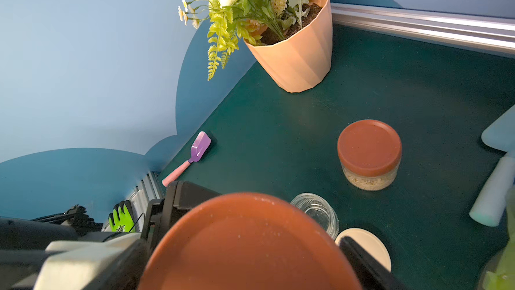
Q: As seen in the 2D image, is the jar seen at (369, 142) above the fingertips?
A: Yes
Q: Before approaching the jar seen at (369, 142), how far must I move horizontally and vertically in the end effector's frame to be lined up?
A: Right 19.6 centimeters and down 4.8 centimeters
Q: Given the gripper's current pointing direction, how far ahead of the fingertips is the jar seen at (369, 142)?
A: 20.0 centimeters
